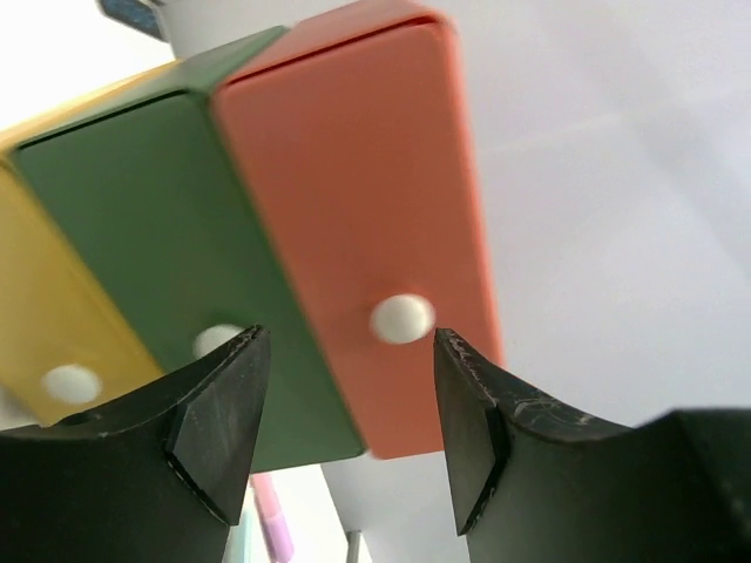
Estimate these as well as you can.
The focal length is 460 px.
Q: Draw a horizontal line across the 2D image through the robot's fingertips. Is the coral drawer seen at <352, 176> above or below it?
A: above
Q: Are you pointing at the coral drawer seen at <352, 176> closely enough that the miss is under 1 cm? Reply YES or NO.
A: NO
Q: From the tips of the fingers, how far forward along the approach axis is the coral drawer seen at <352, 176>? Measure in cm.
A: approximately 5 cm
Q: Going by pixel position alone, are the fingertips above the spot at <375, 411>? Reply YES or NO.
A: YES
